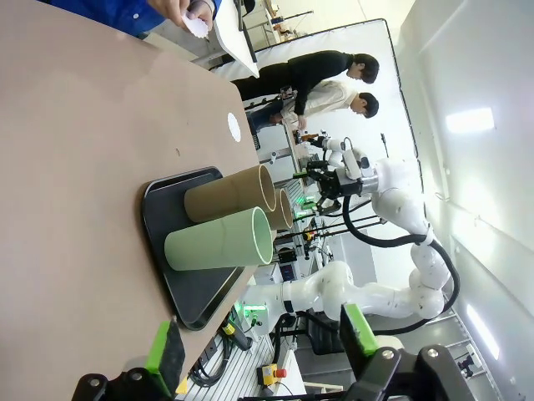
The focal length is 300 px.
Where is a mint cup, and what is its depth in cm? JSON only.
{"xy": [234, 240], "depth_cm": 40.5}
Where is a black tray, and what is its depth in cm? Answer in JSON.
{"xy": [197, 291], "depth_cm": 52.8}
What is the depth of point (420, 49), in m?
3.45
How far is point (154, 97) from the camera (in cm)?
53.2
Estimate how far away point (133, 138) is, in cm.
44.5
